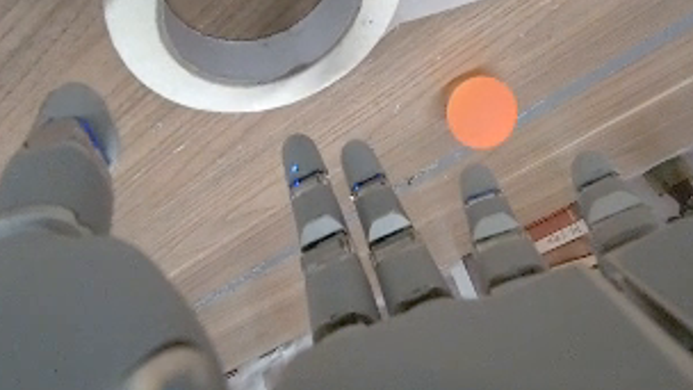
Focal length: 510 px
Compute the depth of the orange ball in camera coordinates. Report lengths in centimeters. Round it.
approximately 32 centimeters

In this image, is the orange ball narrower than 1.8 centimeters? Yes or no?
no

